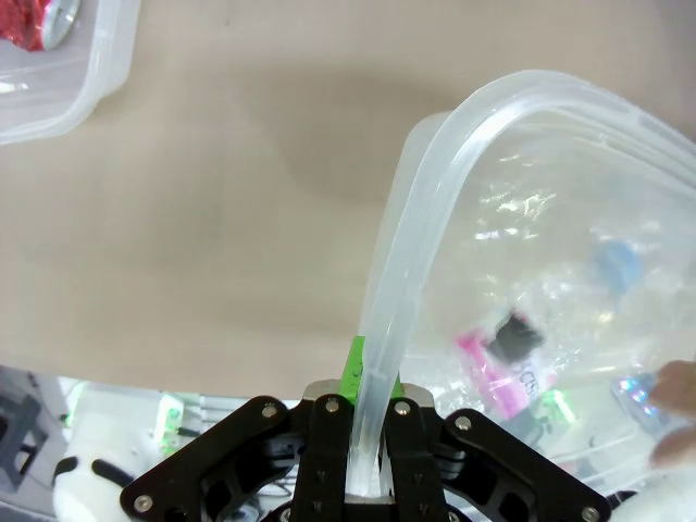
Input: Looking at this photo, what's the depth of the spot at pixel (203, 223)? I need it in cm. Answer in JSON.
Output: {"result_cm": 29.5}
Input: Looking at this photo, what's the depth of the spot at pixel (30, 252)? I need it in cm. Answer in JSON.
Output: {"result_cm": 27.5}
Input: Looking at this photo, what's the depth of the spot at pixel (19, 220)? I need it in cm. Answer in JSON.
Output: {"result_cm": 25.9}
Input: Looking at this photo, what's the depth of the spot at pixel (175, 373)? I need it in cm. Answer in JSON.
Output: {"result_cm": 35.4}
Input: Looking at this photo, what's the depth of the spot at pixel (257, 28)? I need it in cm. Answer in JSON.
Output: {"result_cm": 23.8}
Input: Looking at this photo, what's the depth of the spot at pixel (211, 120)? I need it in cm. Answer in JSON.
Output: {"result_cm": 26.2}
